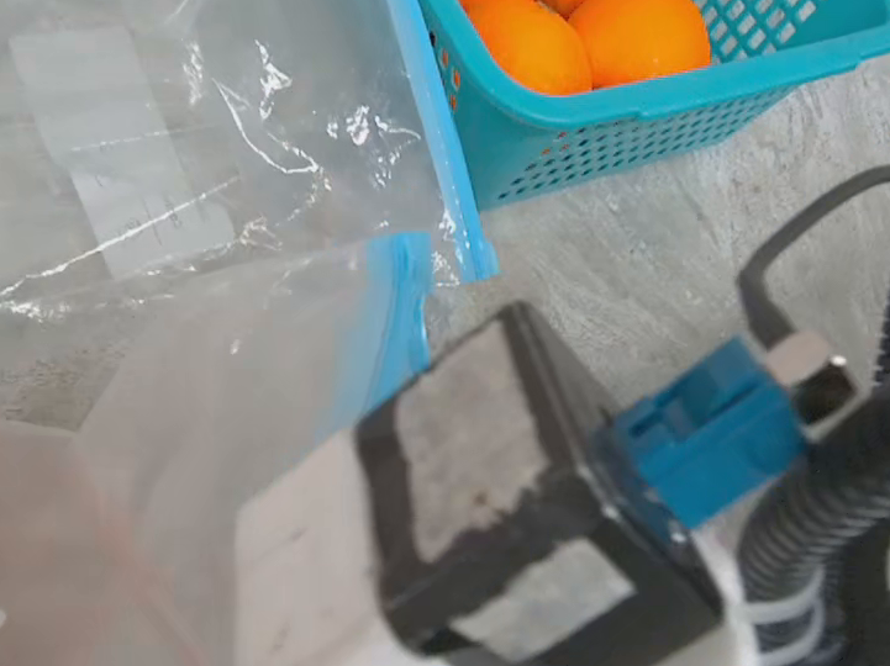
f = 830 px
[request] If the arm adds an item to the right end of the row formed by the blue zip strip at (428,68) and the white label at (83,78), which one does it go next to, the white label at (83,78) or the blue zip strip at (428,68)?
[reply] The blue zip strip.
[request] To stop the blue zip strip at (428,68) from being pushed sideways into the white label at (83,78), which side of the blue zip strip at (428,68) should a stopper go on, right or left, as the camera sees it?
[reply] Left.
